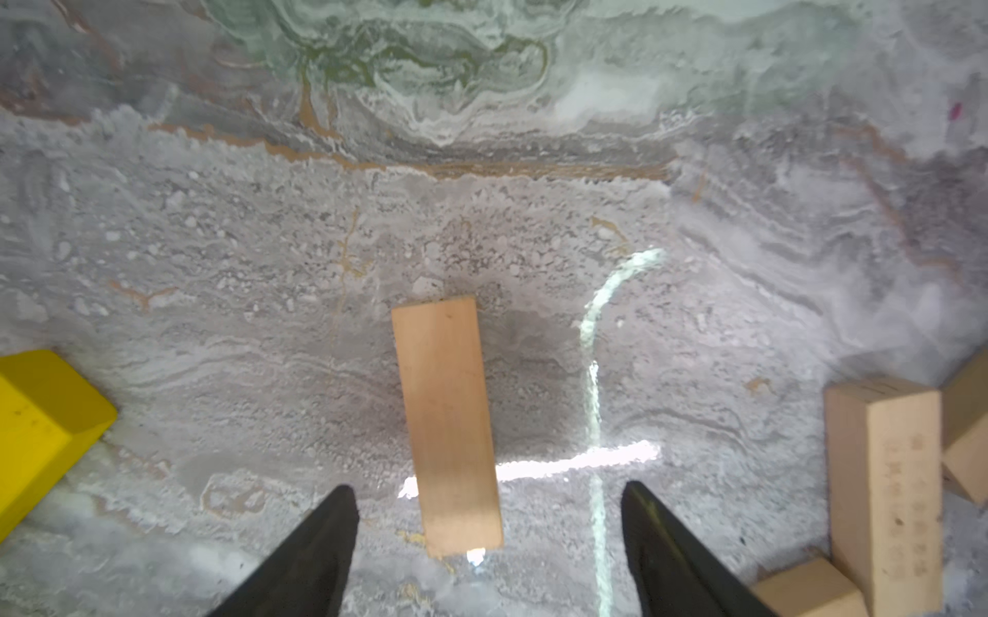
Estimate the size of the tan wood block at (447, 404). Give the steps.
Physical span: about 7.4 cm
Opposite edges: (432, 302), (469, 551)
Apparent span = sqrt((469 - 432)^2 + (551 - 302)^2) = 252 px
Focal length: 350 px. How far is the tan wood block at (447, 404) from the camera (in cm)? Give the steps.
Depth = focal length * physical span / apparent span = 350 * 7.4 / 252 = 10.3 cm
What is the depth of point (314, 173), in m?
0.108
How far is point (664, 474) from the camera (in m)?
0.125
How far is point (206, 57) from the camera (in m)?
0.103
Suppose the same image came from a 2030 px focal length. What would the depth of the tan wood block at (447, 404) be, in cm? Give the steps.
Depth = focal length * physical span / apparent span = 2030 * 7.4 / 252 = 59.6 cm
